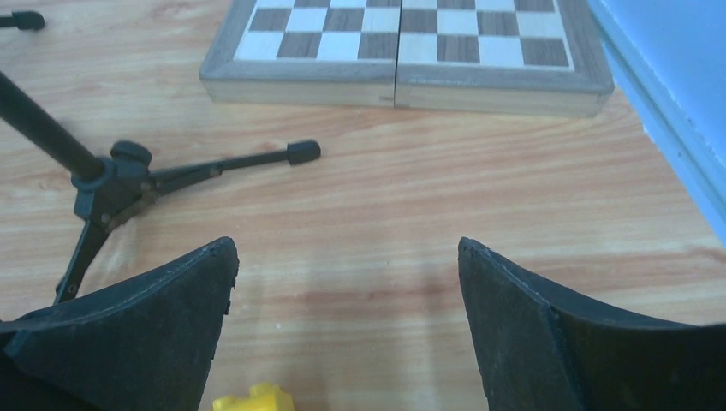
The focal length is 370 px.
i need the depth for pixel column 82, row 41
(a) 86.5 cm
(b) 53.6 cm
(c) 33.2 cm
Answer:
(c) 33.2 cm
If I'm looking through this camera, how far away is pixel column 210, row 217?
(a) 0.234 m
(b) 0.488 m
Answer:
(a) 0.234 m
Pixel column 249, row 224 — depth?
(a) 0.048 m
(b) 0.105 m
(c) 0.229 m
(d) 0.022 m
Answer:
(c) 0.229 m
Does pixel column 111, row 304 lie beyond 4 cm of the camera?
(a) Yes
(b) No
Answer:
(a) Yes
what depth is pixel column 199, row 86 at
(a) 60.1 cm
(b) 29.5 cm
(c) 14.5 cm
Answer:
(b) 29.5 cm
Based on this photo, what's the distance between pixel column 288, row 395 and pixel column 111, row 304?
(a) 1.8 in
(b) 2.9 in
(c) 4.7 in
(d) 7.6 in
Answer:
(c) 4.7 in
